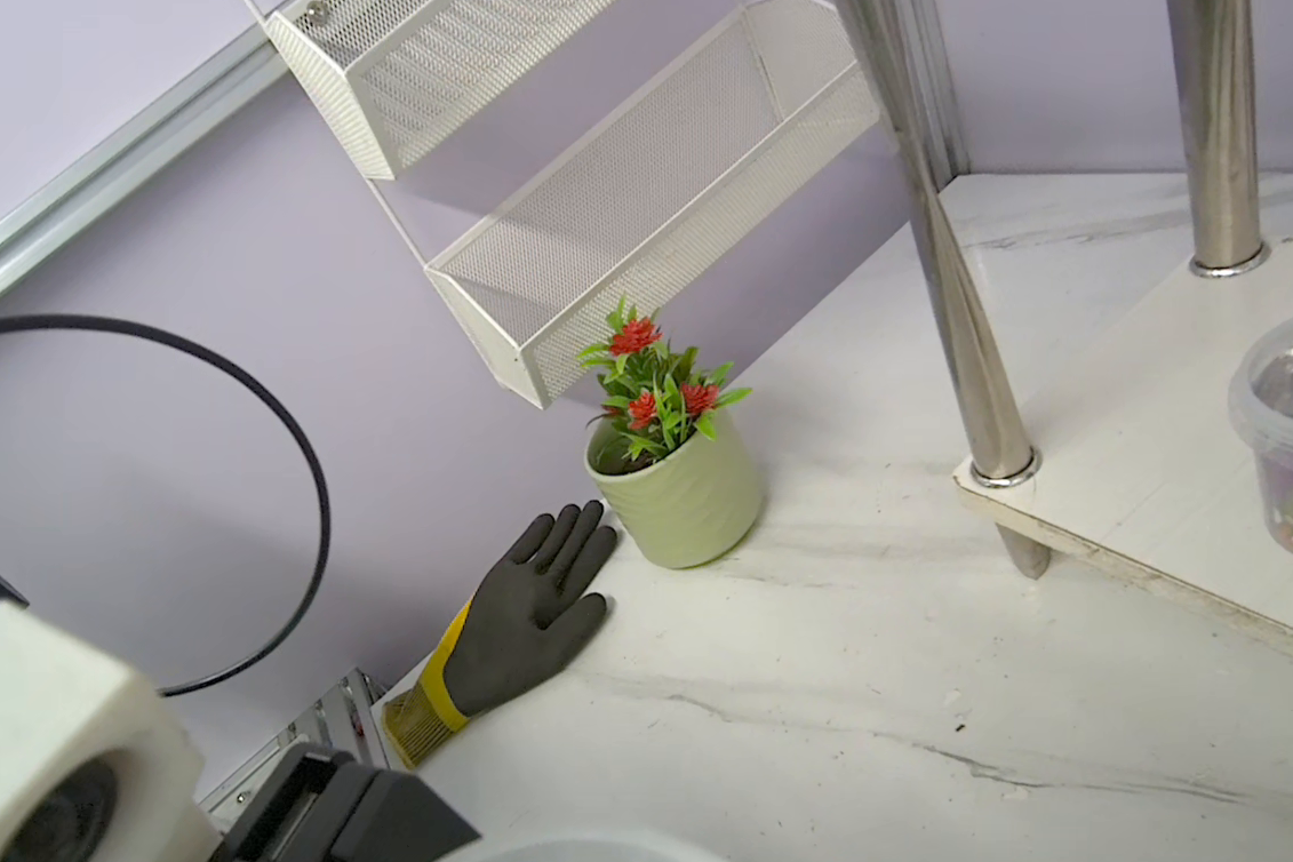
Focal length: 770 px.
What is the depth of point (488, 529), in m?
0.694
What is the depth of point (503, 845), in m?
0.099
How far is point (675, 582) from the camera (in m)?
0.553
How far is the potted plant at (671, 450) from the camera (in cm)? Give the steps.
True size ≈ 16.0 cm
Endpoints: (653, 321), (688, 566)
Apparent size = sqrt((688 - 653)^2 + (566 - 321)^2) = 247 px
Distance from the camera = focal length * true size / apparent size = 770 * 16.0 / 247 = 49.9 cm
